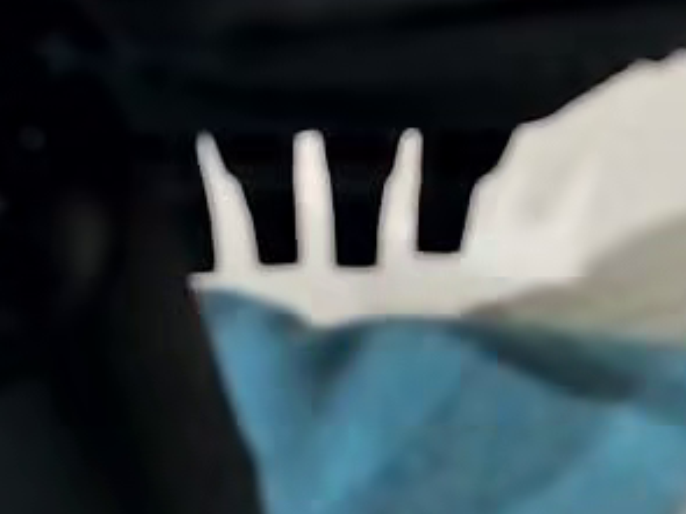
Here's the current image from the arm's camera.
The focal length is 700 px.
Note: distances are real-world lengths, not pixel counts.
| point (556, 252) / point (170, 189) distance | 8.7 in. |
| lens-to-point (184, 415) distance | 3.2 in. |
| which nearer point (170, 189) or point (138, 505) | Point (138, 505). |
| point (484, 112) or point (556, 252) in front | Point (484, 112). |
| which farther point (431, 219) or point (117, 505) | Point (431, 219). |
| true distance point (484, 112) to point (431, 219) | 2.5 in. |
